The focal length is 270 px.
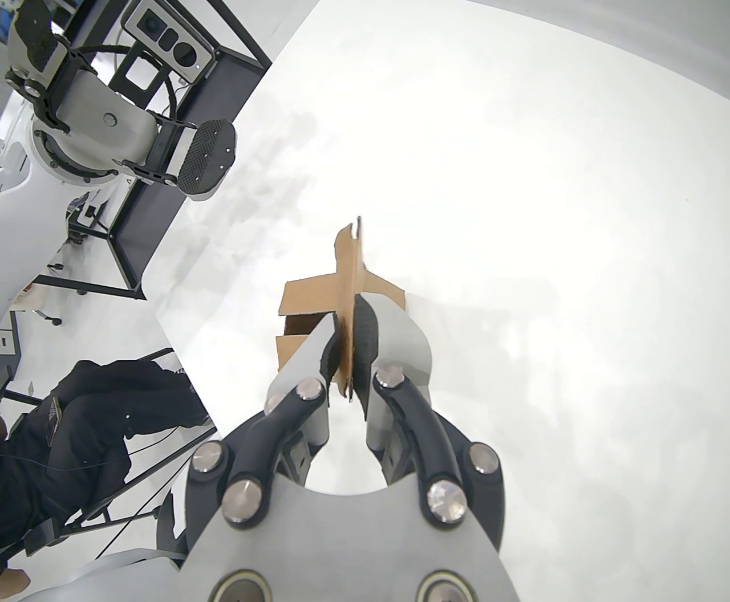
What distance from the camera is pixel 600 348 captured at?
209 millimetres

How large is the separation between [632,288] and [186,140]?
0.37 metres

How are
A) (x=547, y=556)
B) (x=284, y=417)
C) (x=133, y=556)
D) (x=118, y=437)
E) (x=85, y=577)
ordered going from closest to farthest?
(x=284, y=417), (x=547, y=556), (x=85, y=577), (x=133, y=556), (x=118, y=437)

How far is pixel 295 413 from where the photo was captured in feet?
0.24

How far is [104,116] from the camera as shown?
0.18 m

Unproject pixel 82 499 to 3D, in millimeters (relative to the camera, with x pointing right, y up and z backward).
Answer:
(-788, -579, -726)

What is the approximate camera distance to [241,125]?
0.44m

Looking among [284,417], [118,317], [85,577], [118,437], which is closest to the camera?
[284,417]

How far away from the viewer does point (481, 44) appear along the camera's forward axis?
0.29 meters

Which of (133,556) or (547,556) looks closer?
(547,556)

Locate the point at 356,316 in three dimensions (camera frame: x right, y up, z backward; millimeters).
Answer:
(0, -8, -112)

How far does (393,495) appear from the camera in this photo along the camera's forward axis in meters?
0.06

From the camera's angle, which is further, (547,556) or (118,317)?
(118,317)

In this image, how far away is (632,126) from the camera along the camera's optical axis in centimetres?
21.7

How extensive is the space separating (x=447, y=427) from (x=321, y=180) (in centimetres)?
34.0

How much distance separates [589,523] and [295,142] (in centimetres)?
51.0

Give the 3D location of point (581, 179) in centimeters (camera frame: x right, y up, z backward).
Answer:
(20.0, 10.6, -23.1)

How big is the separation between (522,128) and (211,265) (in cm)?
43.2

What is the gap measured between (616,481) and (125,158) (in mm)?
441

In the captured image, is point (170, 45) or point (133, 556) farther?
point (133, 556)

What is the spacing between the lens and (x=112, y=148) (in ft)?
0.61

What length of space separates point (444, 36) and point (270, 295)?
385mm

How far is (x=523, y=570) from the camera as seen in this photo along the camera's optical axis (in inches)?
8.14
